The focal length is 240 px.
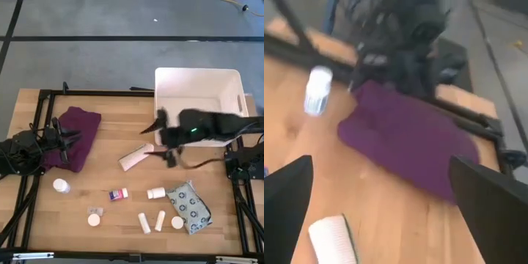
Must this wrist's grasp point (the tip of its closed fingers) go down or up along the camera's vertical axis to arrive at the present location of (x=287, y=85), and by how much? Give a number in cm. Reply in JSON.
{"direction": "up", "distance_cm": 12.6}

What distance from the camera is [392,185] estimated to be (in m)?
0.465

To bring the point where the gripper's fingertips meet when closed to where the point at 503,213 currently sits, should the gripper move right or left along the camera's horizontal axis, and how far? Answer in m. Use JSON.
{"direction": "right", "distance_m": 0.040}

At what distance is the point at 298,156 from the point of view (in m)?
0.413

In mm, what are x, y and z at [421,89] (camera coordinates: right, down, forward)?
(38, -68, 391)

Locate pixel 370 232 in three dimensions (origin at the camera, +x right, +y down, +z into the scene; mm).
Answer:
(-43, 165, 388)

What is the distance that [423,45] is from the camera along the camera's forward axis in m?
0.395

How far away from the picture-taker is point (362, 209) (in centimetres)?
40.6

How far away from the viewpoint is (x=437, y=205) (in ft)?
1.577

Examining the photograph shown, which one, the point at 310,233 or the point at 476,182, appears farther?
the point at 310,233

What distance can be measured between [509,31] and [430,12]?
15.377 feet

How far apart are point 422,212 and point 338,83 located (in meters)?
0.355

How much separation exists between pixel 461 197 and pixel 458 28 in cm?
402.2

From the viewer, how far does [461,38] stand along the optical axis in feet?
11.411

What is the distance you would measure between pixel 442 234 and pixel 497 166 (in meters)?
0.267

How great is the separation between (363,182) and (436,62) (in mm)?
245

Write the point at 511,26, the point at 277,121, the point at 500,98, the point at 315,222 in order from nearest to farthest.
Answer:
the point at 315,222, the point at 277,121, the point at 500,98, the point at 511,26

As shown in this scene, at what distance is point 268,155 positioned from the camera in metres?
0.388

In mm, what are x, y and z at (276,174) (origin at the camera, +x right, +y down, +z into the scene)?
(-41, 15, 77)

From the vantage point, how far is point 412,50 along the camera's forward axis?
382 millimetres

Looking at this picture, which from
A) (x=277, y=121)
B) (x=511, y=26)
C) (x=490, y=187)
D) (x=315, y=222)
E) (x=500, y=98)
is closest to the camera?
(x=490, y=187)

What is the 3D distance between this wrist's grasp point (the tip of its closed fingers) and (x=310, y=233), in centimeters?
28.4

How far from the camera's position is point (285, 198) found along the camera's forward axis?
0.070 m

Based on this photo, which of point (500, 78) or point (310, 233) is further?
point (500, 78)

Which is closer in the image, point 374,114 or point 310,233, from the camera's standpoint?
point 310,233

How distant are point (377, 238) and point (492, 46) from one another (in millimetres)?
3880

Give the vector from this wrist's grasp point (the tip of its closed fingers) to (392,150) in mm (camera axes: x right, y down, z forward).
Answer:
(0, 17, 354)
